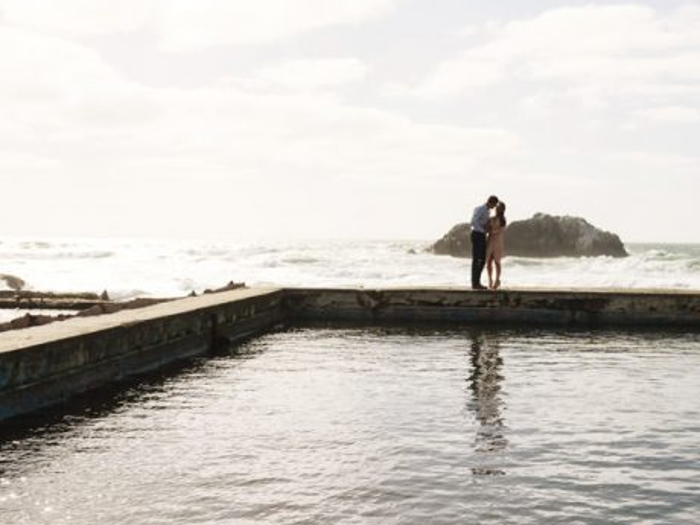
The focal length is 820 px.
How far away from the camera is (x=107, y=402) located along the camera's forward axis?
851 centimetres

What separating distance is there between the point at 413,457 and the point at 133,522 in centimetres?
219

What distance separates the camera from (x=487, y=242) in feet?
57.4

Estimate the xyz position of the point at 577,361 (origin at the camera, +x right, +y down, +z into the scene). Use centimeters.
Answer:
(318, 139, 1120)

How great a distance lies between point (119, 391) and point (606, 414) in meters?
5.18

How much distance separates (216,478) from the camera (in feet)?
18.5

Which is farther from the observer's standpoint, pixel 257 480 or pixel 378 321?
pixel 378 321

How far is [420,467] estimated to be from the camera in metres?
5.83

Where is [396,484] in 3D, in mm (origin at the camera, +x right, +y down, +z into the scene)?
(316, 1493, 5432)

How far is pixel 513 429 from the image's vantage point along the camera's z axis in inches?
276

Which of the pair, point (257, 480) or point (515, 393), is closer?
point (257, 480)

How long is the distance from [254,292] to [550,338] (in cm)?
571

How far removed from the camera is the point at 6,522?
4841 millimetres

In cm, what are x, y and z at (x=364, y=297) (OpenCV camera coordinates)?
(34, 77, 1763)

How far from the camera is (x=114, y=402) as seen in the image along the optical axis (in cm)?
852

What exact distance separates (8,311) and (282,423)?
15.3m

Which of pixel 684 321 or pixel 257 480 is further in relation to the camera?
pixel 684 321

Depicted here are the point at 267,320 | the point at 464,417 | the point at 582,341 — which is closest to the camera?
the point at 464,417

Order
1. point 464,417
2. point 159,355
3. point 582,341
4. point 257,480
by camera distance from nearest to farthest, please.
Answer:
point 257,480
point 464,417
point 159,355
point 582,341

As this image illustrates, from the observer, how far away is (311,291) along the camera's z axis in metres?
18.1

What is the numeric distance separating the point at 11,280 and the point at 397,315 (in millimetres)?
20133

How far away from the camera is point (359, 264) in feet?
189

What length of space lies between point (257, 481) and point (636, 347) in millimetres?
8968
